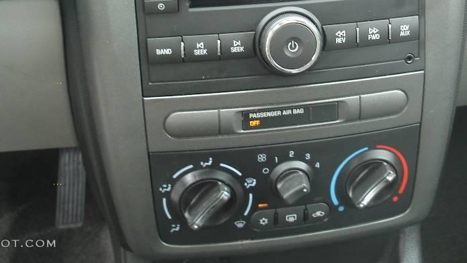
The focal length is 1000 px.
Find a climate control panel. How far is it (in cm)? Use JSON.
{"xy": [284, 186], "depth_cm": 69.6}
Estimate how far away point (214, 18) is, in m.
0.659
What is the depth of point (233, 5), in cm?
66.1
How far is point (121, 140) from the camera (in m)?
0.690
